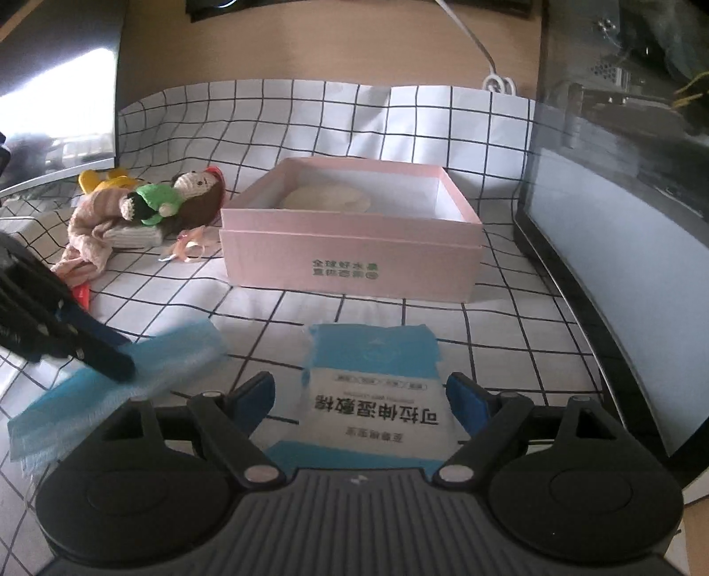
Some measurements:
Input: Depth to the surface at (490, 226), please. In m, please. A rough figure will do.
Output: 0.41 m
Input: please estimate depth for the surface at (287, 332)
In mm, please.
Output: 224 mm
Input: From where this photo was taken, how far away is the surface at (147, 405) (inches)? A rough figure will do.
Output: 3 in
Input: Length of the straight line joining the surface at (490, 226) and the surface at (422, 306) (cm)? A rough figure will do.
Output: 22 cm
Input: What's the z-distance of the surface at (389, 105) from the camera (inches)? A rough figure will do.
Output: 16 in
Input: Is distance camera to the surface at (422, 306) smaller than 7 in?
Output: no
